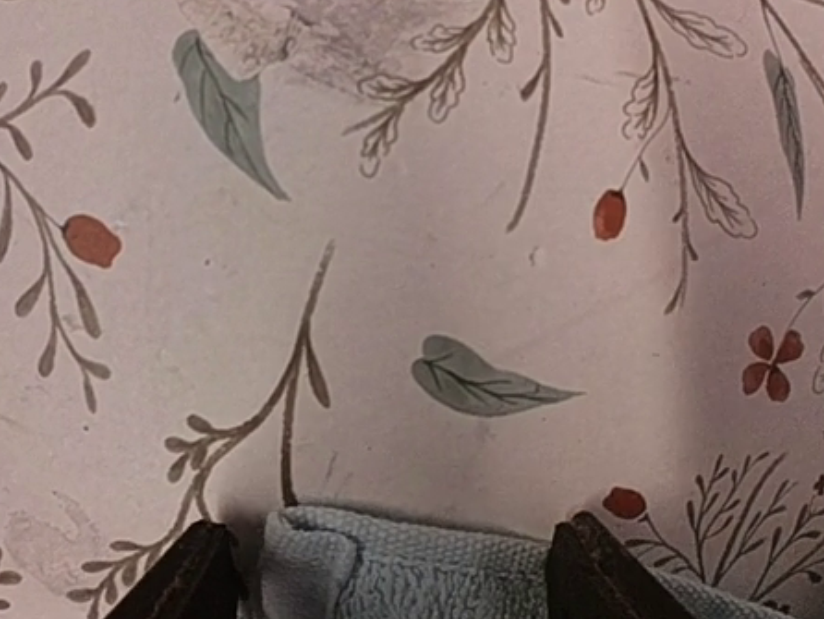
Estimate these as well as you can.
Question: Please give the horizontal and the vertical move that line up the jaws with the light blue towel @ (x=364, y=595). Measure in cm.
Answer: left 0.4; down 0.9

